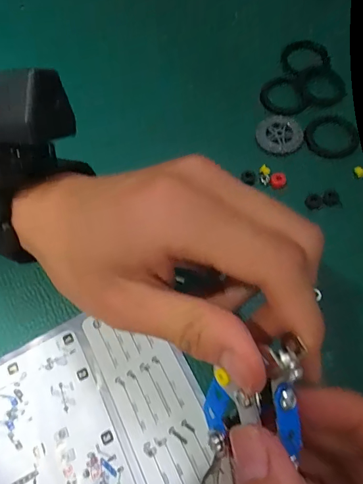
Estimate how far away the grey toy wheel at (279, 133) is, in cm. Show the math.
Opposite edges: (255, 135), (303, 135)
Physical span ≈ 3.6 cm
Apparent span = 303 - 255 = 48 px
Focal length ≈ 370 px
Distance from the camera = focal length × physical span / apparent span = 370 × 3.6 / 48 = 27.8 cm
